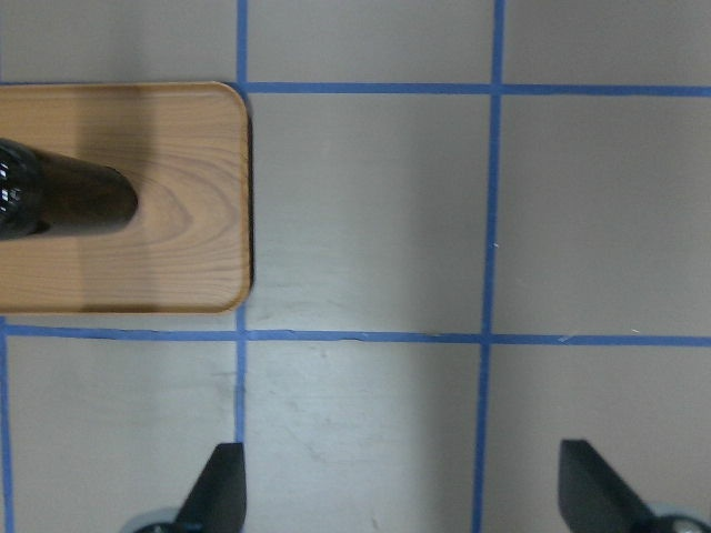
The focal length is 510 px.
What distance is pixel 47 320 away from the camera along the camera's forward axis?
1.691 ft

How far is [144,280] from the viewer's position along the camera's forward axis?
50.7 centimetres

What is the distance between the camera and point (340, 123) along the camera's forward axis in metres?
0.492

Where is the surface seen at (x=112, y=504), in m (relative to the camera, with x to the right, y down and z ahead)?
(-0.256, 0.248, 0.530)

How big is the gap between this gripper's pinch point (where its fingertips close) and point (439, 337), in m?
0.353

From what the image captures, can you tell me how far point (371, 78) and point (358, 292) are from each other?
8.09 inches

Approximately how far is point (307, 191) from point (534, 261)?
9.09 inches

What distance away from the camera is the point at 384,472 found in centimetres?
52.0

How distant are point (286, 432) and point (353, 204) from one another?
23.9 cm

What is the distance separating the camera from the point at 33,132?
497 mm

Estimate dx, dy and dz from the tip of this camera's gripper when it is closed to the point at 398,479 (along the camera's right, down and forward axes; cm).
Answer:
(2.7, 15.8, 36.0)

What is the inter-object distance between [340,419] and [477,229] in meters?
0.232

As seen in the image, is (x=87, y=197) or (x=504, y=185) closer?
(x=87, y=197)

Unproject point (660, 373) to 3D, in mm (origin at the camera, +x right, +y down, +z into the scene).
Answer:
(295, 106, 505)

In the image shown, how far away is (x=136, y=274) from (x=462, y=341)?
32.9 centimetres

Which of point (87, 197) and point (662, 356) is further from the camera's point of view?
point (662, 356)

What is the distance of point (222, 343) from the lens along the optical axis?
513 mm

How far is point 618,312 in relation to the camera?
50.1cm

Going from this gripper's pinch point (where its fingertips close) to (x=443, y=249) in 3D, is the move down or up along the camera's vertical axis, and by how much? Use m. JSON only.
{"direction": "up", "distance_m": 0.074}

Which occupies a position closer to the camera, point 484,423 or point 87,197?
point 87,197

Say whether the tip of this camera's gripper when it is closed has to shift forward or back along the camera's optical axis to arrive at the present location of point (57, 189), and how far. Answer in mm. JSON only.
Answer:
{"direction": "forward", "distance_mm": 213}

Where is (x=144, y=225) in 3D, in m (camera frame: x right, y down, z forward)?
(-0.211, -0.039, 0.503)

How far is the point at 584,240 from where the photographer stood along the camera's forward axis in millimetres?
496

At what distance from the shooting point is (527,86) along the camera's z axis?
1.590 feet

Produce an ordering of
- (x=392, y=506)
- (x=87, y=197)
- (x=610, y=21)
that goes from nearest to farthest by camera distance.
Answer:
(x=87, y=197), (x=610, y=21), (x=392, y=506)

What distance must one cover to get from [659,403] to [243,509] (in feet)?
1.618

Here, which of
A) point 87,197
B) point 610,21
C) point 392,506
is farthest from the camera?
point 392,506
